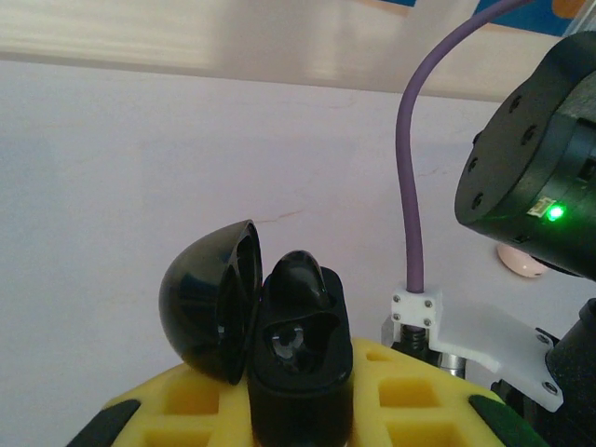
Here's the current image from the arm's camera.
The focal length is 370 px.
[request] Checking: how far is the black glossy plastic charging case located at column 300, row 326 from my camera right now?
[reply] 7.8 cm.
[request] From where this photo was taken, how far away is pixel column 84, row 59?
[reply] 47.4 cm.
[request] Which is closer: pixel column 322, row 23, pixel column 450, row 188?
[reply] Pixel column 450, row 188.
[request] I'd like the distance from the camera to pixel column 46, row 141.
[reply] 34.0 cm.
